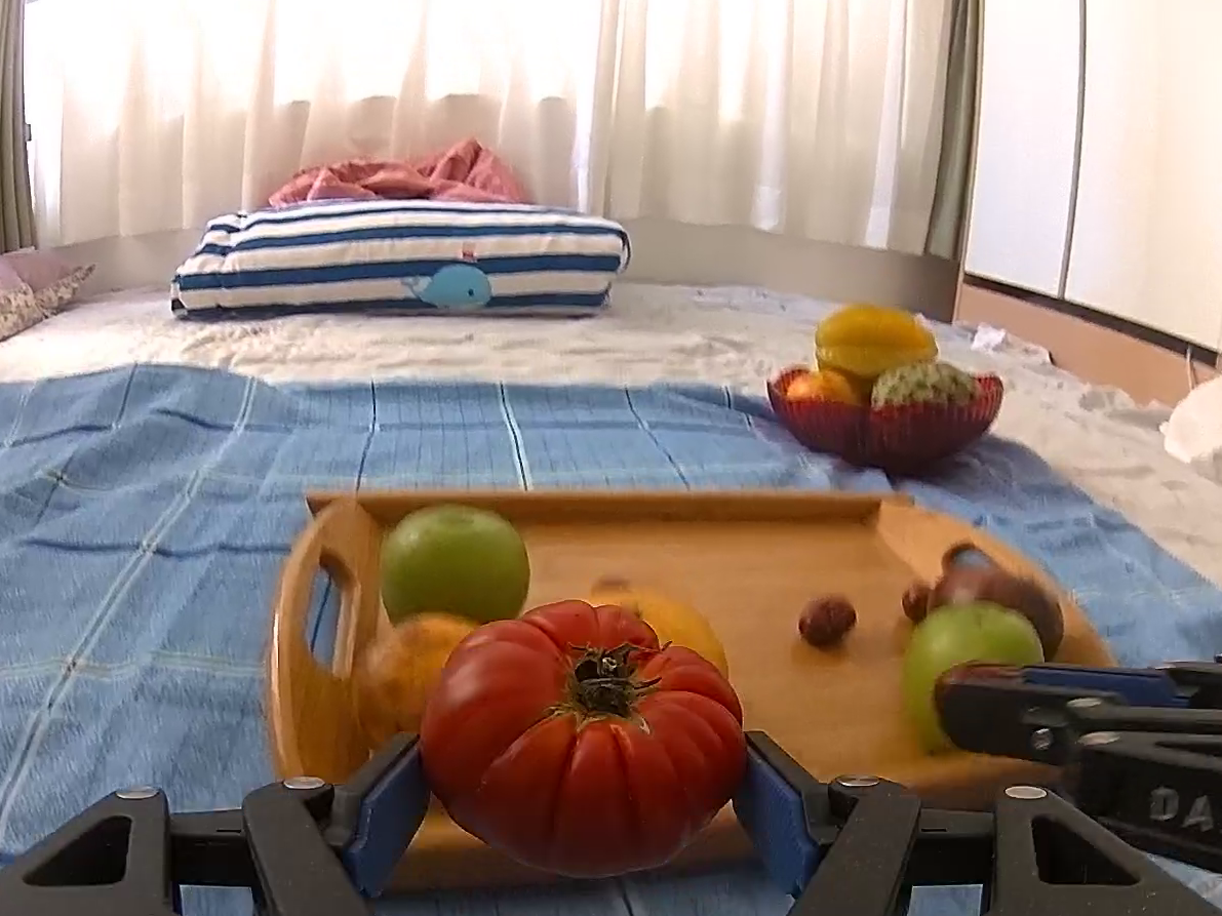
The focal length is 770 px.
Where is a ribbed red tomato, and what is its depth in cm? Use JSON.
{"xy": [585, 734], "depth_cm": 12.9}
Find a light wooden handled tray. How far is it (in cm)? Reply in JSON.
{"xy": [693, 540], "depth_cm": 42.6}
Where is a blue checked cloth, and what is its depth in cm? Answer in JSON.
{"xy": [77, 550], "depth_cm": 35.0}
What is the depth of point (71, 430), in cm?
49.9
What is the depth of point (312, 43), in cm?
129.0
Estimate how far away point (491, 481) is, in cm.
49.6
